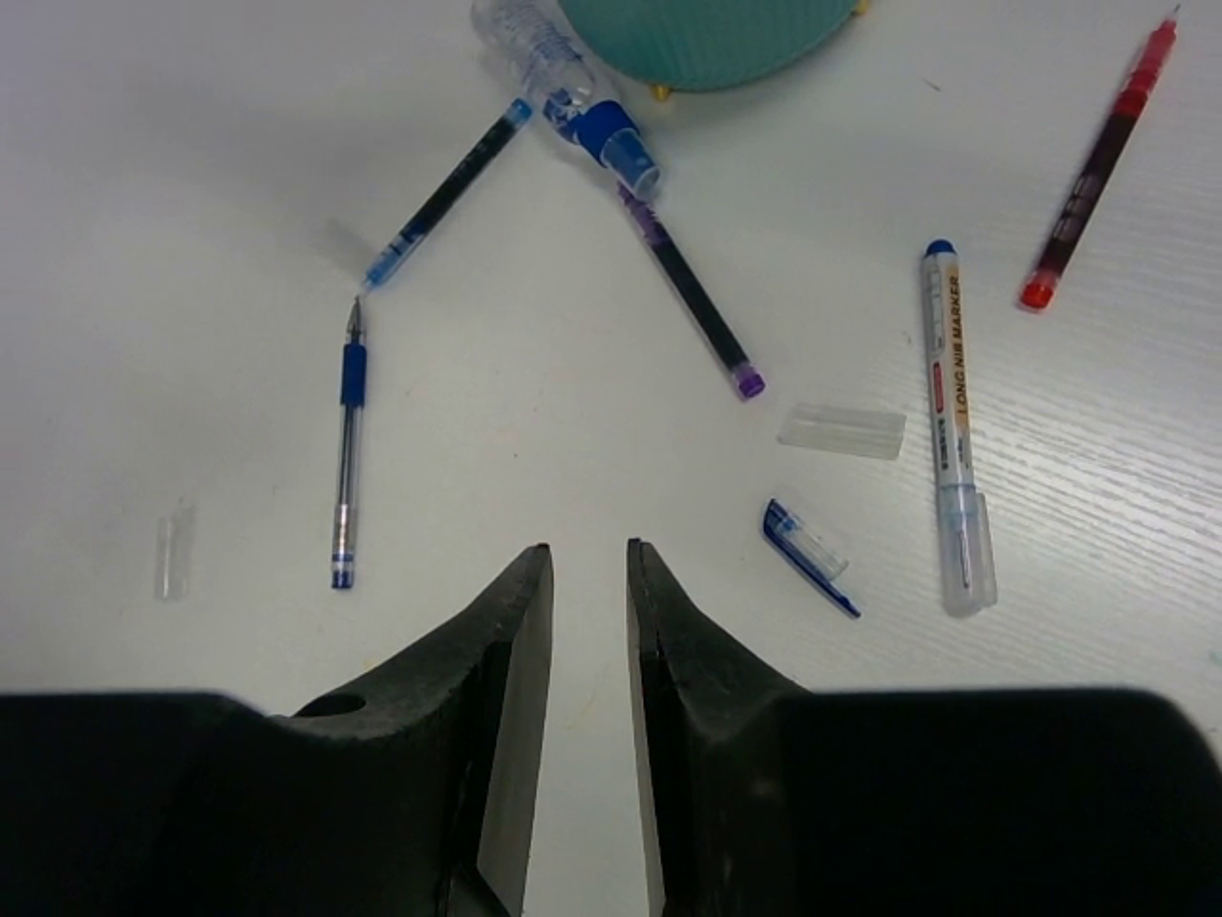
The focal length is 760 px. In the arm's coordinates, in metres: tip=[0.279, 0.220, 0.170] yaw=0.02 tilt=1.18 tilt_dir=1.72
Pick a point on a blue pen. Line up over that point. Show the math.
Blue pen: pixel (354, 348)
Where the gripper would land: (721, 619)
Offset right in the image ≈ -0.162 m
Offset up in the image ≈ 0.128 m
Image right, in the arm's axes = (cos(yaw), sin(yaw)) = (cos(0.02), sin(0.02)) = (1.000, 0.020)
Image up, in the arm's axes = (-sin(yaw), cos(yaw)) = (-0.020, 1.000)
Move = offset right × image right + offset up × image up = -0.162 × (1.000, 0.020) + 0.128 × (-0.020, 1.000) = (-0.165, 0.125) m
Target = tip + move = (0.279, 0.220) + (-0.165, 0.125) = (0.114, 0.345) m
Distance to move = √((-0.165)² + 0.125²) = 0.207 m
Lined up to begin with (within 0.02 m)? 0.207 ≥ 0.02, so no
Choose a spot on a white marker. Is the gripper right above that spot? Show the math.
White marker: pixel (969, 583)
Where the gripper would land: (721, 619)
Offset right in the image ≈ 0.084 m
Offset up in the image ≈ 0.007 m
Image right, in the arm's axes = (cos(yaw), sin(yaw)) = (cos(0.02), sin(0.02)) = (1.000, 0.020)
Image up, in the arm's axes = (-sin(yaw), cos(yaw)) = (-0.020, 1.000)
Move = offset right × image right + offset up × image up = 0.084 × (1.000, 0.020) + 0.007 × (-0.020, 1.000) = (0.084, 0.009) m
Target = tip + move = (0.279, 0.220) + (0.084, 0.009) = (0.363, 0.229) m
Distance to move = √(0.084² + 0.009²) = 0.084 m
Lined up (within 0.02 m)? 0.084 ≥ 0.02, so no
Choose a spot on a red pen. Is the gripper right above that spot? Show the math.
Red pen: pixel (1089, 190)
Where the gripper would land: (721, 619)
Offset right in the image ≈ 0.142 m
Offset up in the image ≈ 0.142 m
Image right, in the arm's axes = (cos(yaw), sin(yaw)) = (cos(0.02), sin(0.02)) = (1.000, 0.020)
Image up, in the arm's axes = (-sin(yaw), cos(yaw)) = (-0.020, 1.000)
Move = offset right × image right + offset up × image up = 0.142 × (1.000, 0.020) + 0.142 × (-0.020, 1.000) = (0.139, 0.145) m
Target = tip + move = (0.279, 0.220) + (0.139, 0.145) = (0.418, 0.365) m
Distance to move = √(0.139² + 0.145²) = 0.201 m
Lined up (within 0.02 m)? 0.201 ≥ 0.02, so no
